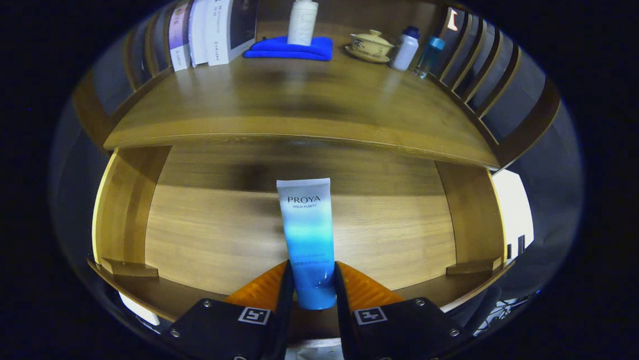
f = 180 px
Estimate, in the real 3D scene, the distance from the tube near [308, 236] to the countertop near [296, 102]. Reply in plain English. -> The real-world distance between the tube near [308, 236] and the countertop near [296, 102] is approximately 0.130 m.
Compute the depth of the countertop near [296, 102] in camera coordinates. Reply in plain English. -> The countertop near [296, 102] has a depth from the camera of 0.153 m.
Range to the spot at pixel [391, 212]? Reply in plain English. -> The spot at pixel [391, 212] appears at a camera distance of 0.231 m.
